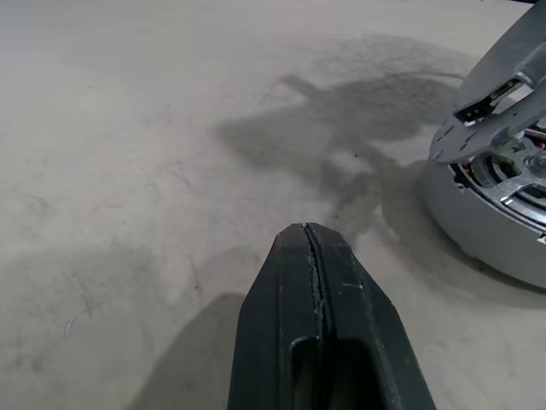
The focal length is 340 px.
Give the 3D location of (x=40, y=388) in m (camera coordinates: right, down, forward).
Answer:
(-0.063, 0.050, 0.091)

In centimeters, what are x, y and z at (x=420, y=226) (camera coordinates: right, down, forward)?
(6.5, 0.8, 14.5)

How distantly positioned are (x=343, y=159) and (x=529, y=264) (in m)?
0.092

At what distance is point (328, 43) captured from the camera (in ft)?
0.971

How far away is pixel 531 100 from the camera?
0.110 m

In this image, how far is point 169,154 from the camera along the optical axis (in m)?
0.168

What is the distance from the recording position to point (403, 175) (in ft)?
0.557

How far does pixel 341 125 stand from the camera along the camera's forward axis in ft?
0.655

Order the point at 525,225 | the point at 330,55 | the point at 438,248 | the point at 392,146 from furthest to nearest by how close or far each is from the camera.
the point at 330,55, the point at 392,146, the point at 438,248, the point at 525,225

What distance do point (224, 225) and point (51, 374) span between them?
7.4 cm

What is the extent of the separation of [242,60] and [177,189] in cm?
15.0

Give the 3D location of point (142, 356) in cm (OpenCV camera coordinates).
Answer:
(-3.8, 4.4, 9.9)

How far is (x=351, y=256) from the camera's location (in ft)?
0.250

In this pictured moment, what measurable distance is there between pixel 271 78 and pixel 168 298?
0.587ft

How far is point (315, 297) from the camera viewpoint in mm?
65

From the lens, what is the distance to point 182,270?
0.397 feet

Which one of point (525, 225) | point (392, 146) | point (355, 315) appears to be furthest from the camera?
point (392, 146)

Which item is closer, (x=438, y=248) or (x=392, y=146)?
(x=438, y=248)

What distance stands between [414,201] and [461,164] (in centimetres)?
3.1

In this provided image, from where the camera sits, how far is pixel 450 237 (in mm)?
142

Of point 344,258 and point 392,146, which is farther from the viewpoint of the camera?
point 392,146

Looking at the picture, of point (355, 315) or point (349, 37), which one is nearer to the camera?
point (355, 315)

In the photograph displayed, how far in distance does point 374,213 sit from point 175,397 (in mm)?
104
